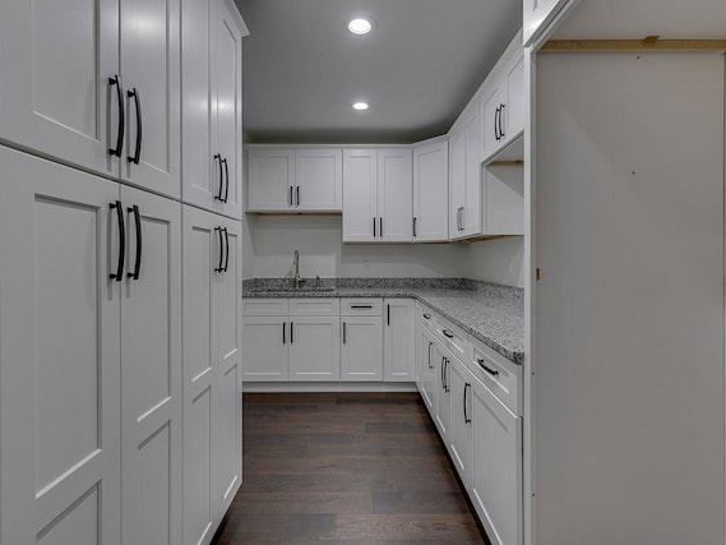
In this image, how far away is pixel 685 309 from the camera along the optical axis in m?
1.36

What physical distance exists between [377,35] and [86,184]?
2040mm

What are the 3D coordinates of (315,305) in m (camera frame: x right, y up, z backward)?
(-0.44, -0.31, -3.76)

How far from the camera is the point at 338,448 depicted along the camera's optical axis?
265cm

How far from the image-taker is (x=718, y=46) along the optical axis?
4.39 ft

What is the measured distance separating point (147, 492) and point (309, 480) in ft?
4.25

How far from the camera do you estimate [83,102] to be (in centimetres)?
83

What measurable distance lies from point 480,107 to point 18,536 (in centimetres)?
291

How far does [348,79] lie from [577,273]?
2226 mm

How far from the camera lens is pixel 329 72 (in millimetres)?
2797

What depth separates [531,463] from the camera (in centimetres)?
134

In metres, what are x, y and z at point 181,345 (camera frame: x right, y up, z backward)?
(-0.60, -0.24, -1.32)

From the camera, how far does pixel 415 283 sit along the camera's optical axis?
4.41 m

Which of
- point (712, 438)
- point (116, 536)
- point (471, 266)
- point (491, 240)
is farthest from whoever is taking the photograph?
point (471, 266)

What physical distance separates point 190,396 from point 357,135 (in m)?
3.39

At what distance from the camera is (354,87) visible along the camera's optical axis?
3034mm

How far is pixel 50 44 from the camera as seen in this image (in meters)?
0.73

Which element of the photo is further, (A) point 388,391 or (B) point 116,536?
(A) point 388,391

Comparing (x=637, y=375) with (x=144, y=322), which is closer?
(x=144, y=322)

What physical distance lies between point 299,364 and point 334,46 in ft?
8.56

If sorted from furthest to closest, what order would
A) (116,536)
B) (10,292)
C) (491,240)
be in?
(491,240) → (116,536) → (10,292)

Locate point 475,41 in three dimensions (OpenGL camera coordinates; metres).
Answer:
(0.67, 1.38, -2.45)
